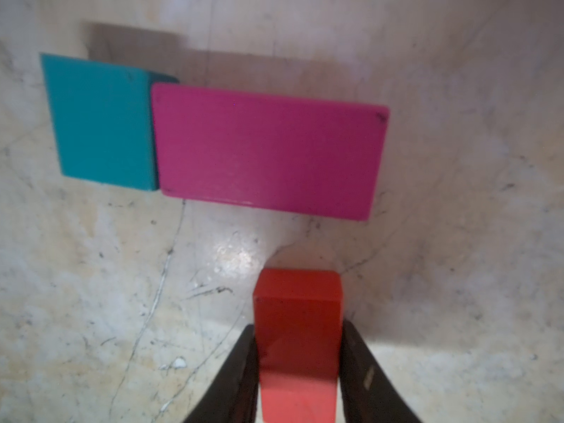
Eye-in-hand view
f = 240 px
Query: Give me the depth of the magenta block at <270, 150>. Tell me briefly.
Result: Approximately 65 millimeters.
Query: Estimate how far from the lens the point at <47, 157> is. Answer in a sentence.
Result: The depth is 91 millimeters.
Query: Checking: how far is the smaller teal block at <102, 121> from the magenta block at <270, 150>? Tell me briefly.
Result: Roughly 48 millimeters.
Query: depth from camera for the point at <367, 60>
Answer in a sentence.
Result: It's about 67 millimeters away.
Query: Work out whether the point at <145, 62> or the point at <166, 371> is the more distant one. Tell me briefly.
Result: The point at <166, 371>, I'd say.
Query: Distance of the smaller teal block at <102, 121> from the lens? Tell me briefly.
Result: About 69 millimeters from the camera.
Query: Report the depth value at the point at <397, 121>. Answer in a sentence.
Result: That's 71 millimeters.
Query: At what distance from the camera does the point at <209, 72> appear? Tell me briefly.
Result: About 74 millimeters.
